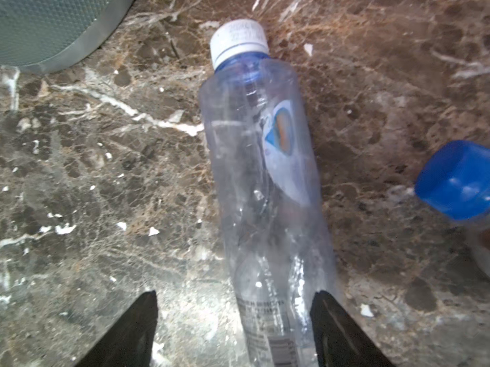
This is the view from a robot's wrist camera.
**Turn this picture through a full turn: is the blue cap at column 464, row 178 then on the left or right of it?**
right

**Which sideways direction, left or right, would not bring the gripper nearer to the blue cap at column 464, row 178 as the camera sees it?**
left

